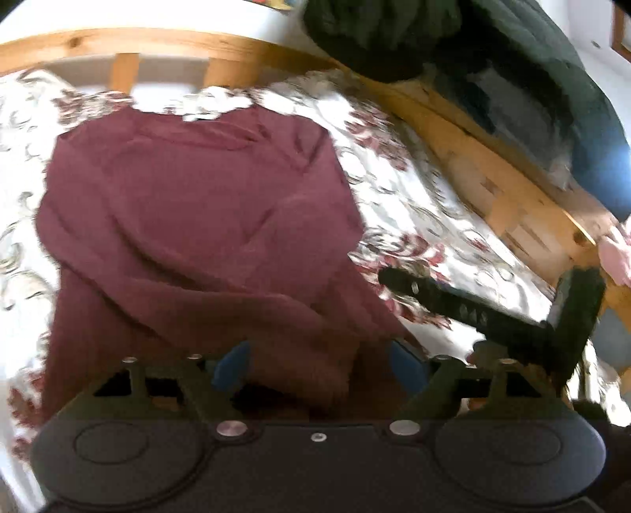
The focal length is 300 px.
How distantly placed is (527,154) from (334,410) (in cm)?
50.0

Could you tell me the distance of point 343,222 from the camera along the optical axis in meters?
0.40

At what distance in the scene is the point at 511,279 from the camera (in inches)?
14.10

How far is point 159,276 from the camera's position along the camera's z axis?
231mm

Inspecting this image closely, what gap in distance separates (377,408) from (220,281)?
16.7 cm

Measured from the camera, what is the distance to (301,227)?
358 millimetres

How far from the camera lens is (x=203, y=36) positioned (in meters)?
0.38

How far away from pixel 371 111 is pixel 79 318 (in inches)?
22.30

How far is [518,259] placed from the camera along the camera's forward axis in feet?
1.61

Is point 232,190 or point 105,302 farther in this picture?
point 232,190

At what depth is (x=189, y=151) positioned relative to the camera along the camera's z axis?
0.34 metres

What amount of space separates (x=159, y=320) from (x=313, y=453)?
0.616 feet

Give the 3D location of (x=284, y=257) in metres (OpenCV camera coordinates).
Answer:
(-0.037, -0.016, 0.313)

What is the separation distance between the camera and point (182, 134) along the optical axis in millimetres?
354

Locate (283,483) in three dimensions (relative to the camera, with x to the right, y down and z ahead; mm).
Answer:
(-6, 38, 43)

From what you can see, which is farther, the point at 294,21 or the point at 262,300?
the point at 294,21

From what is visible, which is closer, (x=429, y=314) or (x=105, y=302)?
(x=105, y=302)
